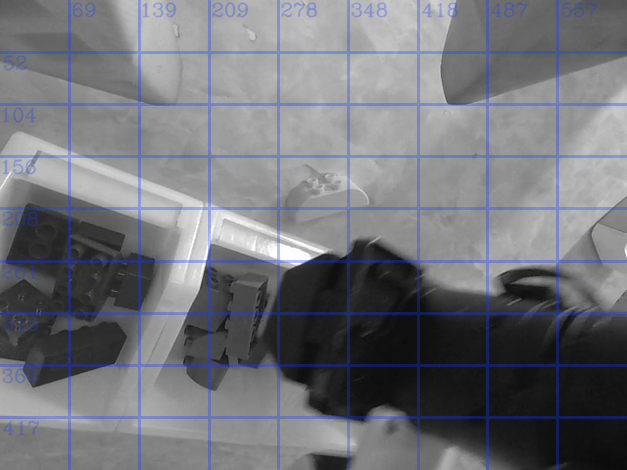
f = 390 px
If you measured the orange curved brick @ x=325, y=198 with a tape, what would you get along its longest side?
6.0 cm.
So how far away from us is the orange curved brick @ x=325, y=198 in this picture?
30.6 cm.
